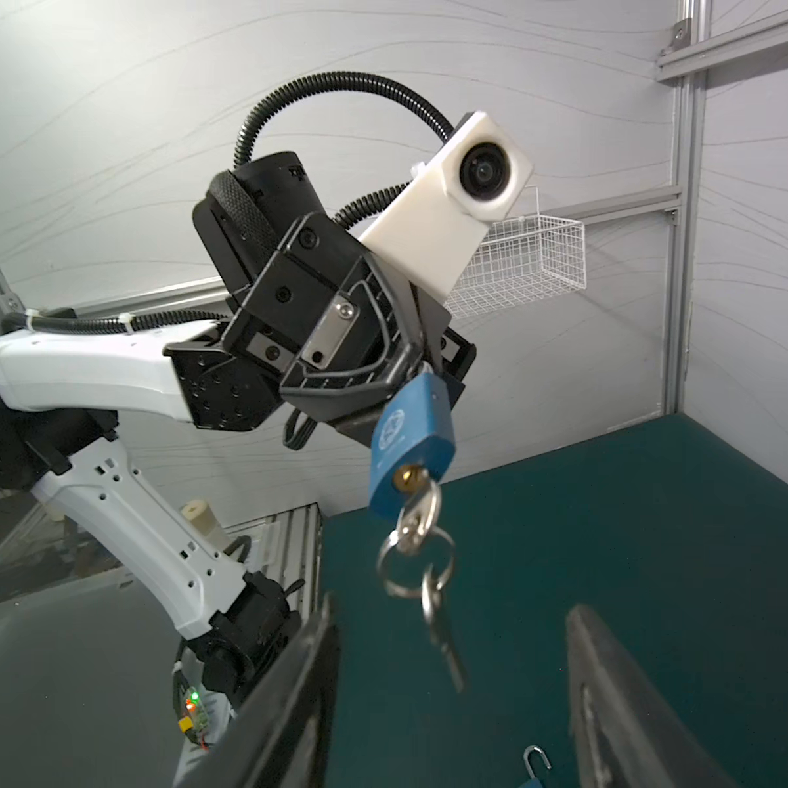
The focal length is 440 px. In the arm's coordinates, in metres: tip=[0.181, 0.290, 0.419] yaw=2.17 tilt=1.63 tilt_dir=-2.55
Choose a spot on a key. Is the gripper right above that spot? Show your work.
Key: pixel (417, 507)
Going straight down, the gripper lands: below the image
Error right in the image ≈ -0.004 m
Error up in the image ≈ 0.010 m
Image right, in the arm's axes = (cos(yaw), sin(yaw)) = (cos(2.17), sin(2.17)) = (-0.564, 0.826)
Image up, in the arm's axes = (-sin(yaw), cos(yaw)) = (-0.826, -0.564)
Move = error right × image right + error up × image up = -0.004 × (-0.564, 0.826) + 0.010 × (-0.826, -0.564) = (-0.006, -0.009) m
New position = tip + move = (0.181, 0.290) + (-0.006, -0.009) = (0.175, 0.281) m
Length of the move = √((-0.006)² + (-0.009)²) = 0.011 m
Lined up (within 0.02 m)? 0.011 < 0.02, so yes
